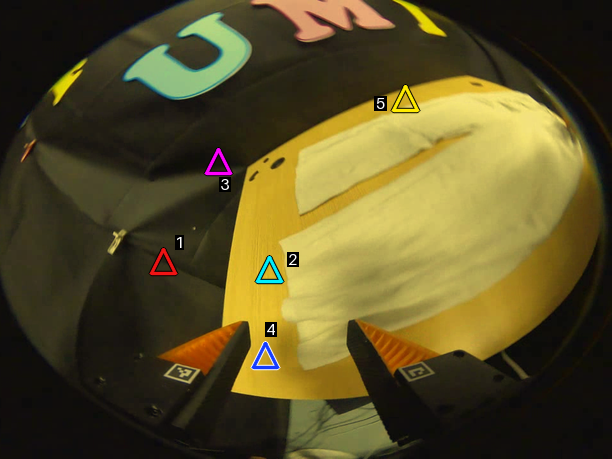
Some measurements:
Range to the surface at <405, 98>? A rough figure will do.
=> 44 cm
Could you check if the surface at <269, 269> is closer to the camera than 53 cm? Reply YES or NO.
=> YES
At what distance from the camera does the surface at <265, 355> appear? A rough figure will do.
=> 24 cm
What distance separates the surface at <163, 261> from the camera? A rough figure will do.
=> 54 cm
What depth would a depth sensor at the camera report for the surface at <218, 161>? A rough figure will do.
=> 59 cm
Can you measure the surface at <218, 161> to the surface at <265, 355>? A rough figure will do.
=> 62 cm
